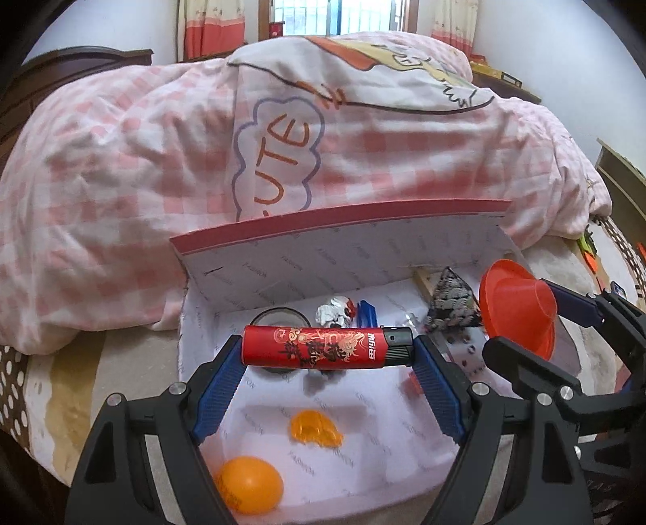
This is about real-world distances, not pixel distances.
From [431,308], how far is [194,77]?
337mm

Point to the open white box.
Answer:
(307, 258)

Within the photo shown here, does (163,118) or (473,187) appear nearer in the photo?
(163,118)

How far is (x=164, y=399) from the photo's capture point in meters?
0.06

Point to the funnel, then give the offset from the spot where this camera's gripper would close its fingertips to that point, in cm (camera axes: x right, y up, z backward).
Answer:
[519, 309], offset (9.7, 1.5, 3.4)

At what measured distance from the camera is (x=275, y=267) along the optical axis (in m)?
0.17

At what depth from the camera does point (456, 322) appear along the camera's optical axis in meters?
0.16

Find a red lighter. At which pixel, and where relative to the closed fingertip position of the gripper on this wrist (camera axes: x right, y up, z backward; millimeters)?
[319,347], offset (-4, 1, 26)

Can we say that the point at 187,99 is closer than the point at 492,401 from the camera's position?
No

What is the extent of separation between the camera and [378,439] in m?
0.14

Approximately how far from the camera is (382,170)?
184 millimetres

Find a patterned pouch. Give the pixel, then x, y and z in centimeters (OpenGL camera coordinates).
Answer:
(452, 307), at (8.9, -2.6, -16.1)

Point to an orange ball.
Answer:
[250, 485]

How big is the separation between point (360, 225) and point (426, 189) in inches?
2.83

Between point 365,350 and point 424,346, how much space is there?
27 mm

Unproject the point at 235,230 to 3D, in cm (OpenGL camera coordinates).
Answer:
(-5.5, 2.4, -13.8)

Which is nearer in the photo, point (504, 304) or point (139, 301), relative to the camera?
point (504, 304)

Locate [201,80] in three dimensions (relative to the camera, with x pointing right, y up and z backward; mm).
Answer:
(-139, 209, -184)

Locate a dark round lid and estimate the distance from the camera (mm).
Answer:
(279, 319), 180 mm

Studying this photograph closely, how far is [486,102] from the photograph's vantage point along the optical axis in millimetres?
168

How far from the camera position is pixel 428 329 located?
0.562ft

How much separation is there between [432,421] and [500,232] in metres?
0.18

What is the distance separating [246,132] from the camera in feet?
0.51
